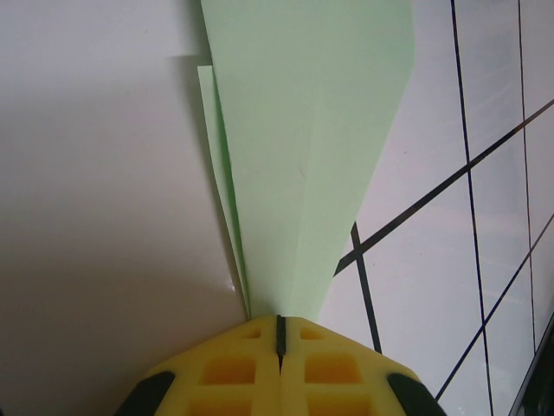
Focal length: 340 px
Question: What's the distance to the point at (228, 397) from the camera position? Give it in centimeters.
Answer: 5.8 cm.

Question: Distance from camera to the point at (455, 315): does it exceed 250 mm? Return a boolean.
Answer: False

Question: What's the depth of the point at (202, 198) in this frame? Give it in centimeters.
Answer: 8.0 cm.

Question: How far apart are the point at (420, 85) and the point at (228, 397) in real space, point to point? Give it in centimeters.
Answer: 13.7 cm.

